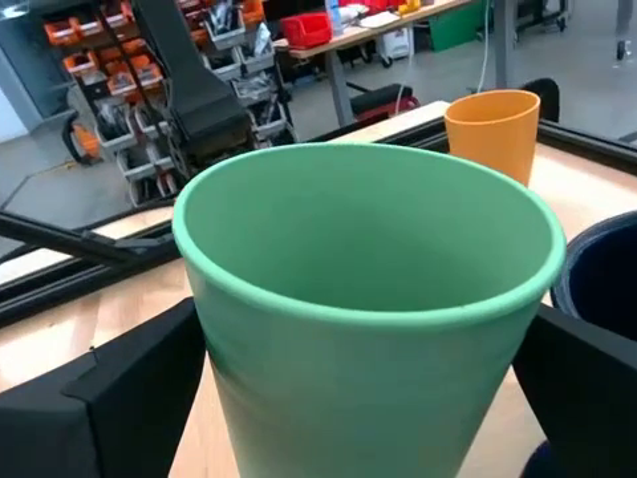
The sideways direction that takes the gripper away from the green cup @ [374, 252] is left.
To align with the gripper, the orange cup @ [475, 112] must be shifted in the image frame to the left.
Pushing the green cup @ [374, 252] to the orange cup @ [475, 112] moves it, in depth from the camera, farther
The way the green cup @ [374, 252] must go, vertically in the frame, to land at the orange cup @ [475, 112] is up.
